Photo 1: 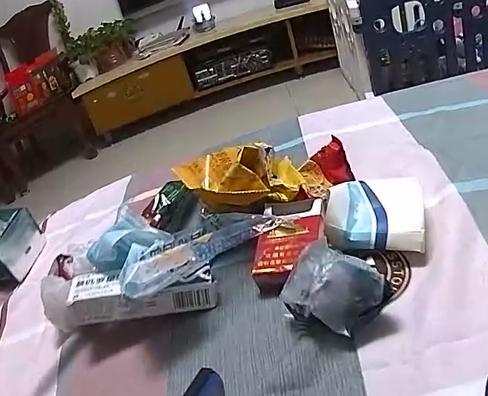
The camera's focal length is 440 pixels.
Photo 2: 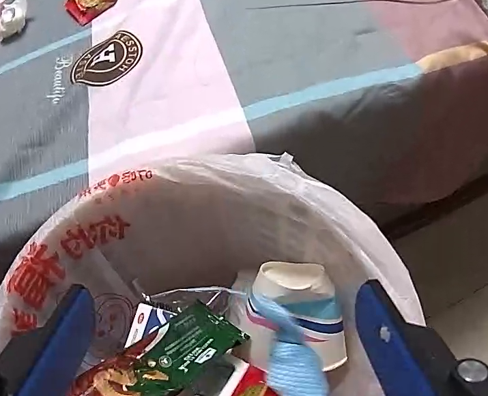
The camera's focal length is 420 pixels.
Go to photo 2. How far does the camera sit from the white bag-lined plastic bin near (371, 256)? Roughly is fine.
0.2 metres

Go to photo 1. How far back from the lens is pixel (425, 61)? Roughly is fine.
1.5 metres

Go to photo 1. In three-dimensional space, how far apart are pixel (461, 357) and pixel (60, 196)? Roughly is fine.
2.3 metres

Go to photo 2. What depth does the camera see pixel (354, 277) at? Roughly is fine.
0.3 metres

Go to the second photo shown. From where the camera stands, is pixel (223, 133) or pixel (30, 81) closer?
pixel (223, 133)

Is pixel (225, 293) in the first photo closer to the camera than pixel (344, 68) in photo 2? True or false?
false

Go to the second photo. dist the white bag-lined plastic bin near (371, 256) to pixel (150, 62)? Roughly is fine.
0.3 metres

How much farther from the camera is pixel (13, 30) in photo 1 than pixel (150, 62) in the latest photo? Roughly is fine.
2.1 metres

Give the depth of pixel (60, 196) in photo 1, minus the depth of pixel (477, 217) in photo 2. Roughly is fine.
1.5 metres

